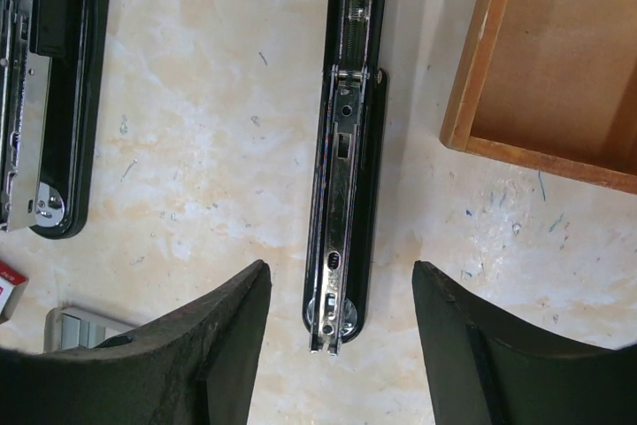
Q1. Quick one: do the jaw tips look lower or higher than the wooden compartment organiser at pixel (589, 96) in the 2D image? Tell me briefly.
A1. In the 2D image, the jaw tips appear lower than the wooden compartment organiser at pixel (589, 96).

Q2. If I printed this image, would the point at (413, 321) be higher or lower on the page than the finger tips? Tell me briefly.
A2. The point at (413, 321) is lower in the image.

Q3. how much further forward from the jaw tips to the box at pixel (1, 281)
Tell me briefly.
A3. 4.3 cm forward.

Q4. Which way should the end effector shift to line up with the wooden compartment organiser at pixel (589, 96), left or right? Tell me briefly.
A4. Looks like right.

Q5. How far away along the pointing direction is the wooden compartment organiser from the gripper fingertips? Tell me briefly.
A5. Approximately 7.4 cm.

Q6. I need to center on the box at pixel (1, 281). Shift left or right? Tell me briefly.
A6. Left!

